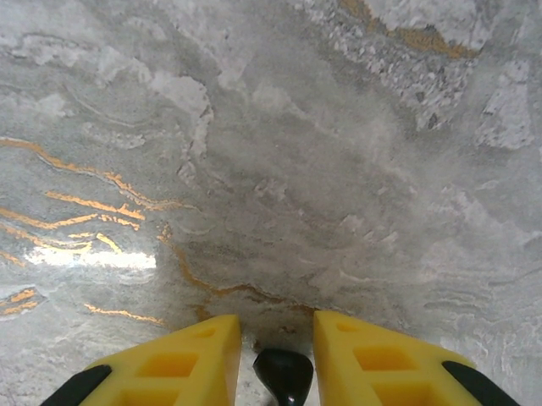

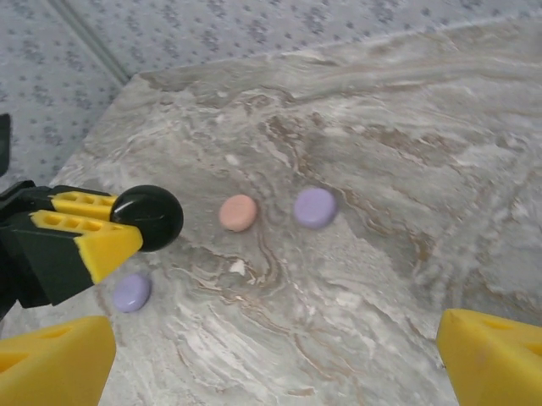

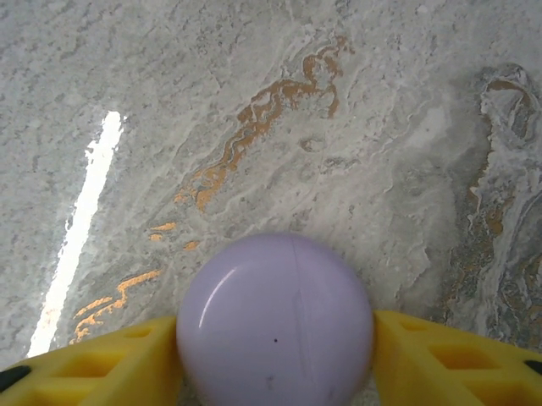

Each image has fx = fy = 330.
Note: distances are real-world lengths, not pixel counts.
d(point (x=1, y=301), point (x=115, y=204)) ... 4.1cm
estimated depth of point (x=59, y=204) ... 9.7cm
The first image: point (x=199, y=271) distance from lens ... 8.6cm
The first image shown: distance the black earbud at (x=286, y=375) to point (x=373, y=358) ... 2.8cm
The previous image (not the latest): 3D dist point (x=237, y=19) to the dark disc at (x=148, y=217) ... 52.5cm
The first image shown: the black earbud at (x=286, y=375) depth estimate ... 8.8cm
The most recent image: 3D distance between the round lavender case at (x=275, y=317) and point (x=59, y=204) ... 7.1cm
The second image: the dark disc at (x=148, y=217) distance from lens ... 22.2cm
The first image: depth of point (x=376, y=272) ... 9.0cm
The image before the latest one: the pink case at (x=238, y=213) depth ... 40.8cm
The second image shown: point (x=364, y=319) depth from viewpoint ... 30.2cm
